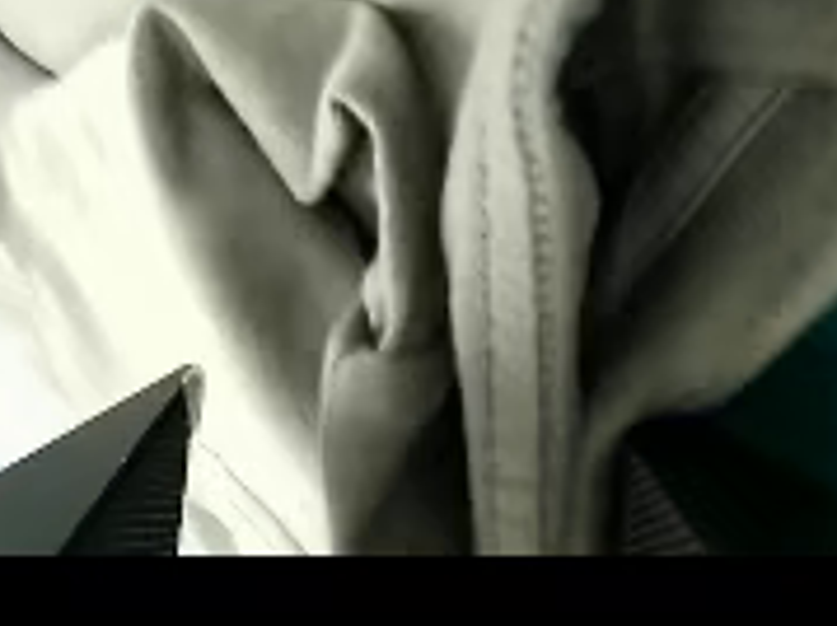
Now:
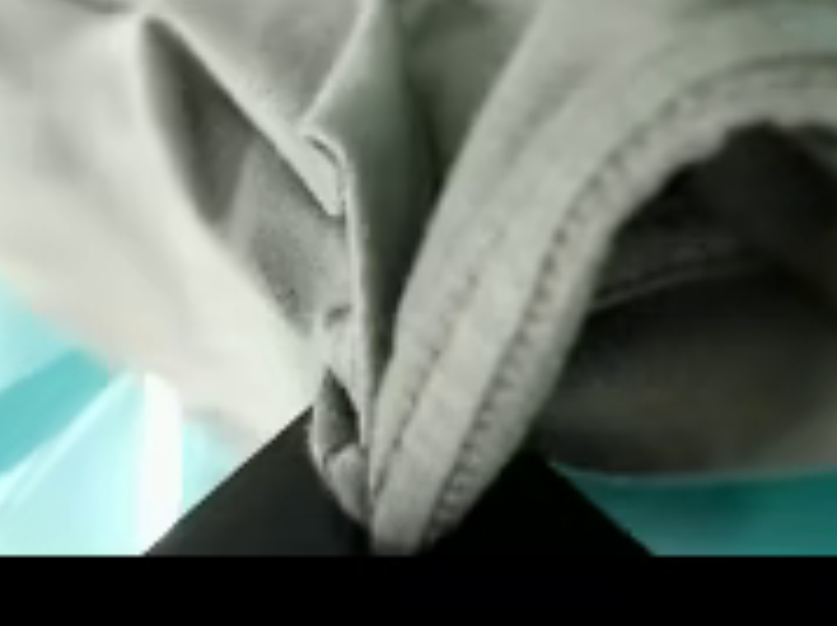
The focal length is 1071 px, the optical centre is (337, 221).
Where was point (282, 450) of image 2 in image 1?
on the gripper
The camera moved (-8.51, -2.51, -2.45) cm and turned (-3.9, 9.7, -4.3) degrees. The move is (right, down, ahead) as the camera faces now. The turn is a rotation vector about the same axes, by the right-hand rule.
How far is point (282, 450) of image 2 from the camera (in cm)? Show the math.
In image 1: it moves with the camera, so can't triangulate
Estimated depth ≈ 13.3 cm
